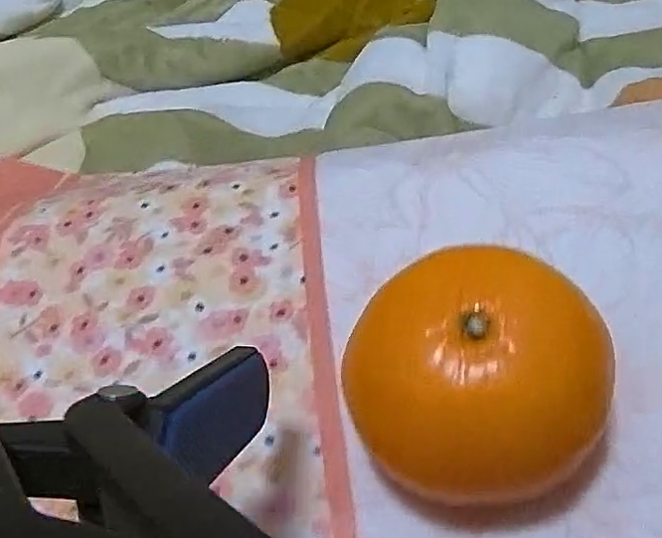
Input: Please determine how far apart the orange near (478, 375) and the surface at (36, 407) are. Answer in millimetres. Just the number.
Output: 129
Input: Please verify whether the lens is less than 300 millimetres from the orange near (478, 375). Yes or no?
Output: yes
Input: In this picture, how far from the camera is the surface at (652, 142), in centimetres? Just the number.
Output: 23
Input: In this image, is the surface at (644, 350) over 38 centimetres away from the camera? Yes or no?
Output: no
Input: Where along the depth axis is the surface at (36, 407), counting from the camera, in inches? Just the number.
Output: 8
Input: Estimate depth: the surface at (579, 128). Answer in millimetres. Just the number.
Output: 251
